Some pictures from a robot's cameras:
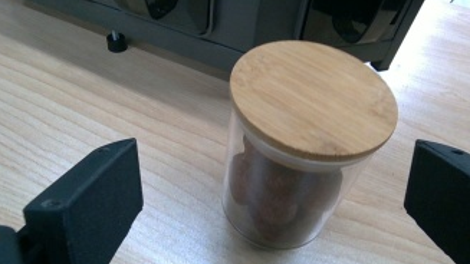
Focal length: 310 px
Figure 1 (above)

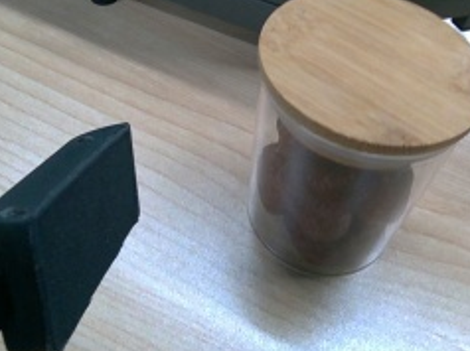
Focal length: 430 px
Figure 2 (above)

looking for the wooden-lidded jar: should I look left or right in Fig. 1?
right
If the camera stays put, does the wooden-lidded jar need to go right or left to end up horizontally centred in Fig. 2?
left
